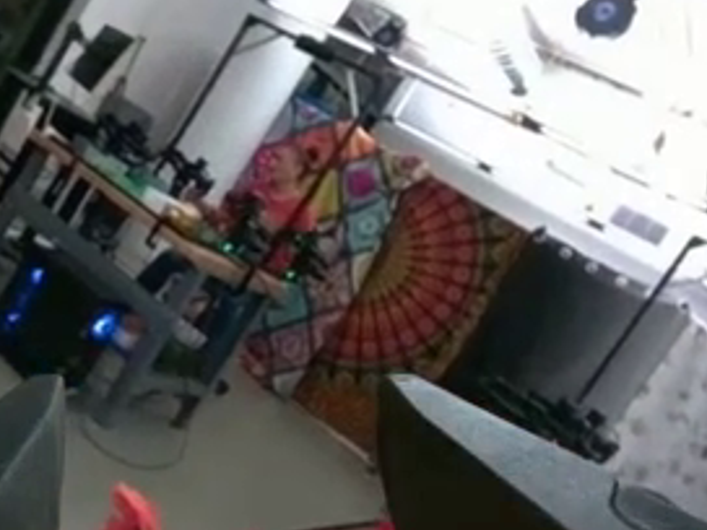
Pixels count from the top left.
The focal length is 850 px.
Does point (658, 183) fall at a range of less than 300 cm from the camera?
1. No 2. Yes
1. No
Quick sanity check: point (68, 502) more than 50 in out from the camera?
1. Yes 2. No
1. Yes
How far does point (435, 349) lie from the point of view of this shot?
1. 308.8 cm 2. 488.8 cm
2. 488.8 cm
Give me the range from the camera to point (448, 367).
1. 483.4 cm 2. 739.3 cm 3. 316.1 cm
1. 483.4 cm
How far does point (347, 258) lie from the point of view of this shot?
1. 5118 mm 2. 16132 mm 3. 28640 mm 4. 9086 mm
1. 5118 mm
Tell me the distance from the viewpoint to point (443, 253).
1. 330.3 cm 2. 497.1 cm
2. 497.1 cm
